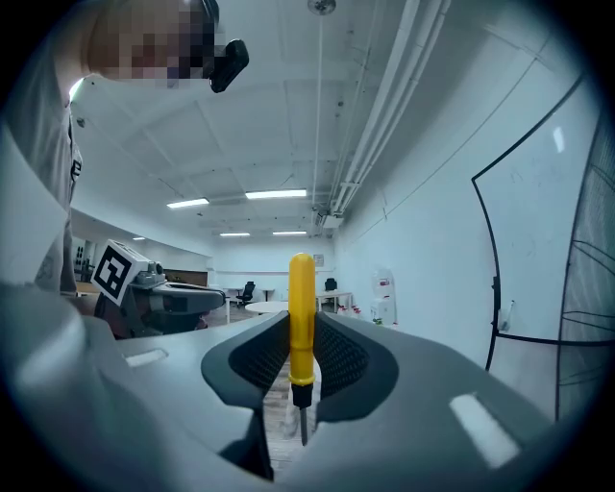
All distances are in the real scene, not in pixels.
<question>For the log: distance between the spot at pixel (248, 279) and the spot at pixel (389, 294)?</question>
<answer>Straight line: 5.45 m.</answer>
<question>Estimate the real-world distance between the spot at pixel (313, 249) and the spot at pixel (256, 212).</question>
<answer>roughly 2.76 m</answer>
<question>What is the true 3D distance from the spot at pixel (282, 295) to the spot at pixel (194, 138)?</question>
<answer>I get 5.73 m.</answer>
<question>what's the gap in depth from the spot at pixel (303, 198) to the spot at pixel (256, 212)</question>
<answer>Around 0.75 m, I think.</answer>
